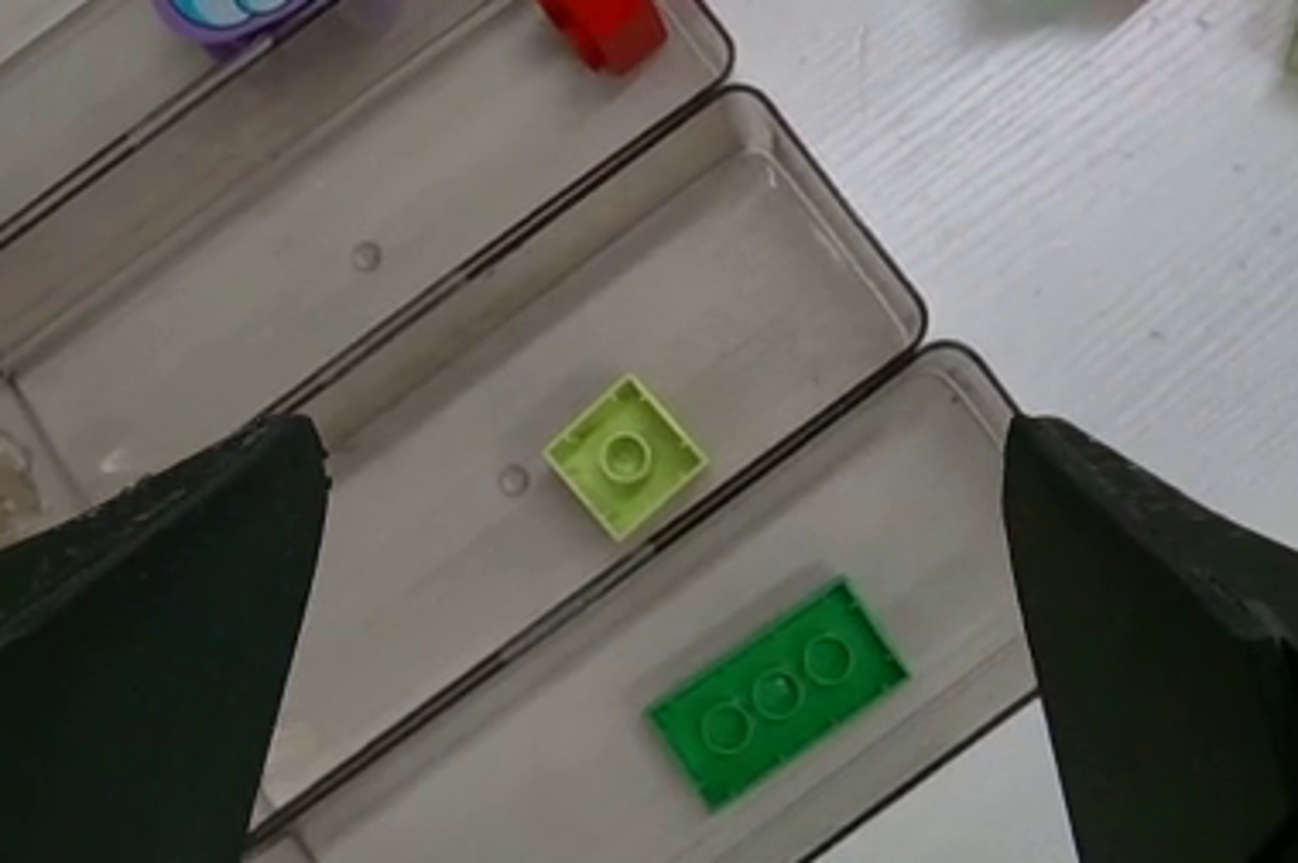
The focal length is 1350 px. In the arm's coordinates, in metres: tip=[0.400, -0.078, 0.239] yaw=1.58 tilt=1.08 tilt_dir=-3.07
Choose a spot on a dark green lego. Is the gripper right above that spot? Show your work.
Dark green lego: at (820, 666)
Spot straight below the gripper: (778, 506)
Offset right in the image ≈ 0.011 m
Offset up in the image ≈ -0.042 m
Image right, in the arm's axes = (cos(yaw), sin(yaw)) = (cos(1.58), sin(1.58)) = (-0.009, 1.000)
Image up, in the arm's axes = (-sin(yaw), cos(yaw)) = (-1.000, -0.009)
Move = offset right * image right + offset up * image up = 0.011 * (-0.009, 1.000) + (-0.042) * (-1.000, -0.009) = (0.042, 0.011) m
Goal = tip + move = (0.400, -0.078) + (0.042, 0.011) = (0.442, -0.067) m
Length of the move = sqrt(0.042^2 + 0.011^2) = 0.043 m
Lined up (within 0.02 m)? 0.043 >= 0.02, so no
